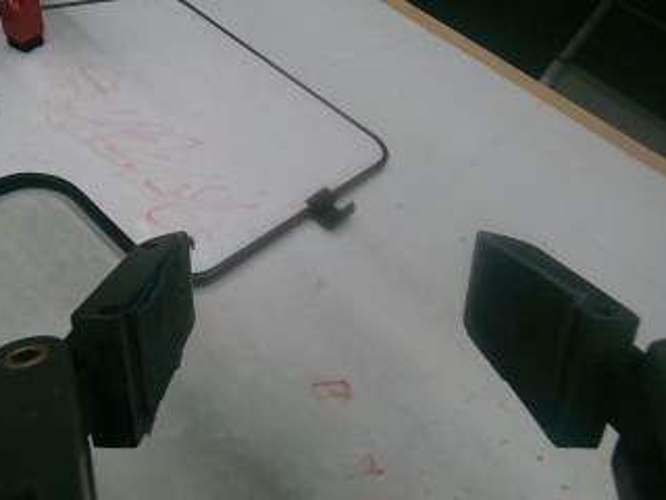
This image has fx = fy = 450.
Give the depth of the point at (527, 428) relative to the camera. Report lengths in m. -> 0.179
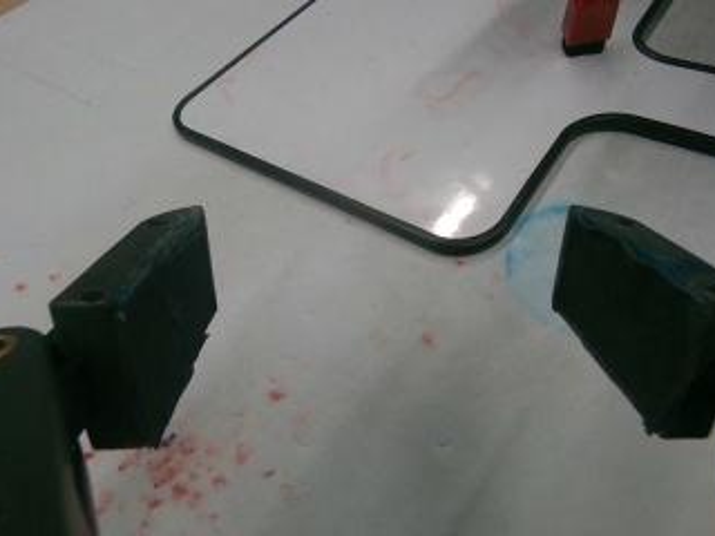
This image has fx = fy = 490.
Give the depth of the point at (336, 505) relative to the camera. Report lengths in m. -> 0.119
